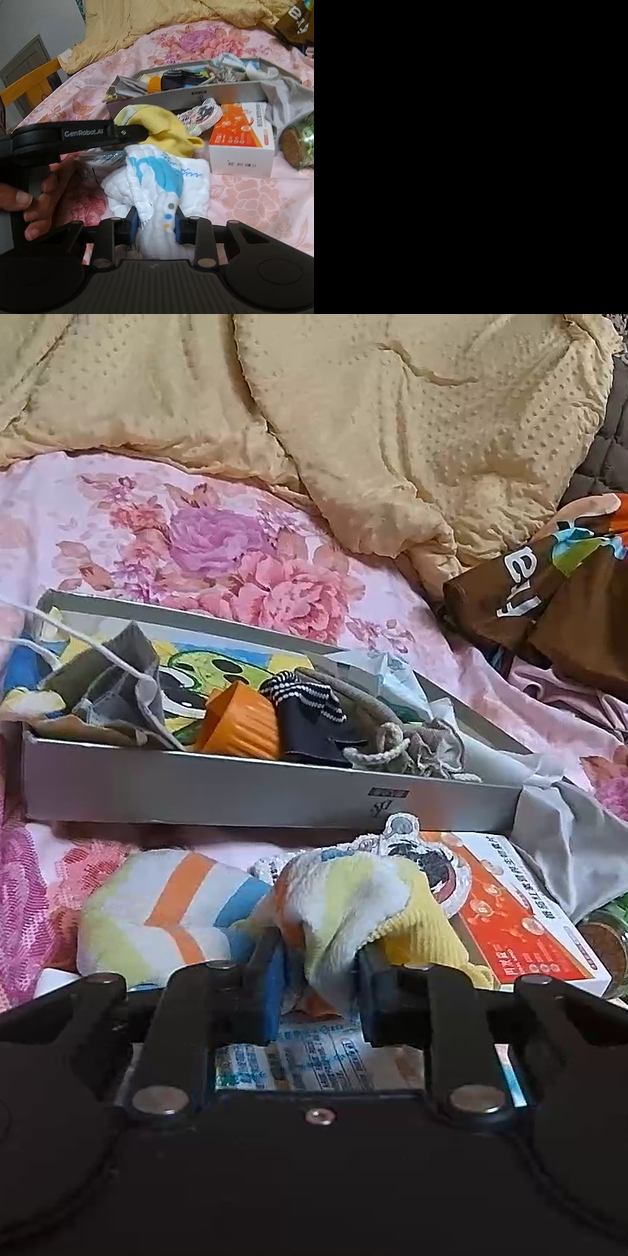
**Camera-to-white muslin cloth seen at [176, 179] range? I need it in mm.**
I'd say 145 millimeters.

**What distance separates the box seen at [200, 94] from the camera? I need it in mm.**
About 263 millimeters from the camera.

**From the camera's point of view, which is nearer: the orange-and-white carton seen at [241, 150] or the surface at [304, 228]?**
It looks like the surface at [304, 228] is nearer.

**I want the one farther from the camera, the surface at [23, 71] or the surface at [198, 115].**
The surface at [23, 71] is farther.

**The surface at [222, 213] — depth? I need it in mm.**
176 millimeters from the camera.

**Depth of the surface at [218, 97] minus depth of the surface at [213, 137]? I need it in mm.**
Close to 55 millimeters.

